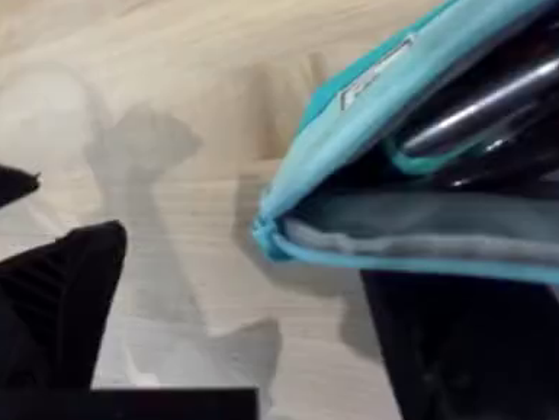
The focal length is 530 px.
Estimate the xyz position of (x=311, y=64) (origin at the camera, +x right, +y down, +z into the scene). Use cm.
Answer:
(1.4, -6.7, 24.4)

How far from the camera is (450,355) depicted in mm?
112

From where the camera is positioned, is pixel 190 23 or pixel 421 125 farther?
pixel 190 23

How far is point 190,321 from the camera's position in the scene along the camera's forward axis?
310 millimetres

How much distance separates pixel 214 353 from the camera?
0.998 ft

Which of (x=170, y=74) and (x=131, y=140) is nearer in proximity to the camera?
(x=170, y=74)

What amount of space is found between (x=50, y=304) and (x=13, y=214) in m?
0.284

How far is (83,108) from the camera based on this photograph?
32.7cm

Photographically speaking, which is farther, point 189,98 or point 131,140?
point 131,140

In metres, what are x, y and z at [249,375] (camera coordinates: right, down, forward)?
(-0.017, 0.091, 0.294)

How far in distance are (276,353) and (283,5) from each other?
0.573 feet

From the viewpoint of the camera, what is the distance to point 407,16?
0.218m

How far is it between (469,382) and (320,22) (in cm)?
17.8

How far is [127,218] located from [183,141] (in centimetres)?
6.9

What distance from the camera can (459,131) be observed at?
0.640ft

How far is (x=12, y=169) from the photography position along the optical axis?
196mm

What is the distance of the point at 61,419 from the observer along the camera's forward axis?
0.096 meters

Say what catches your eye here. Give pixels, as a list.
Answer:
- turquoise bag (446, 218)
